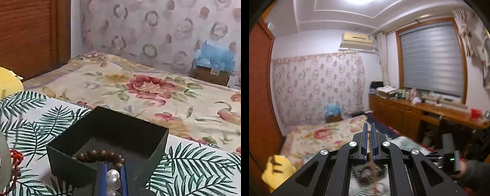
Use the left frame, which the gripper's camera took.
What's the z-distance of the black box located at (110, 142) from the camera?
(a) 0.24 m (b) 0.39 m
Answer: b
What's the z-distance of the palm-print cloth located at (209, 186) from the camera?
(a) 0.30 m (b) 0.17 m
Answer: a
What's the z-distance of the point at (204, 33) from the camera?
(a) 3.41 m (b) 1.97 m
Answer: b
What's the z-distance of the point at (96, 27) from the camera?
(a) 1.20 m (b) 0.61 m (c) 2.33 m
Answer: c
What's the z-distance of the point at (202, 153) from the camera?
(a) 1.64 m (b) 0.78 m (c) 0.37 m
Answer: c
